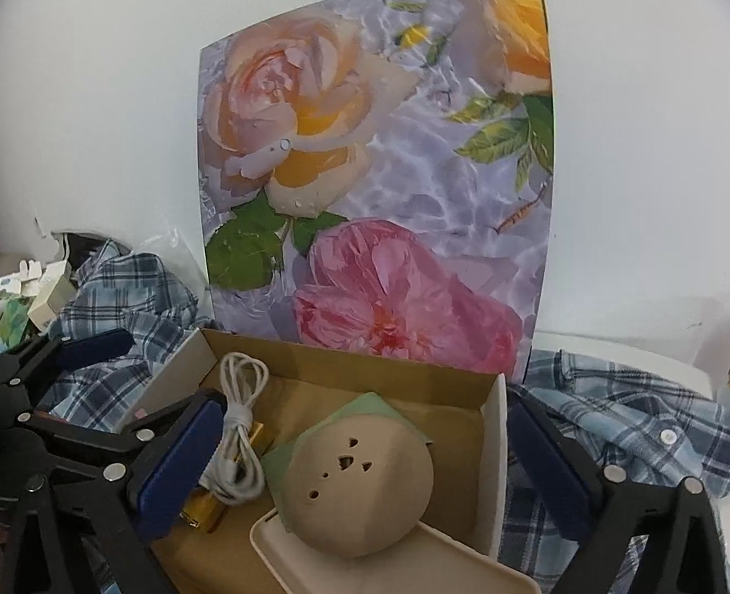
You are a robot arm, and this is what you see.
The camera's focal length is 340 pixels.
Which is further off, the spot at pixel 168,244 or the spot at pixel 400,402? spot at pixel 168,244
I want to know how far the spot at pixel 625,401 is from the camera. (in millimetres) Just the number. 167
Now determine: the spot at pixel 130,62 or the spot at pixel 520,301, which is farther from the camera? spot at pixel 130,62
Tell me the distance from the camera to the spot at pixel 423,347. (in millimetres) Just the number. 238
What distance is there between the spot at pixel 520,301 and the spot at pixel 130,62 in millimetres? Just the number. 497
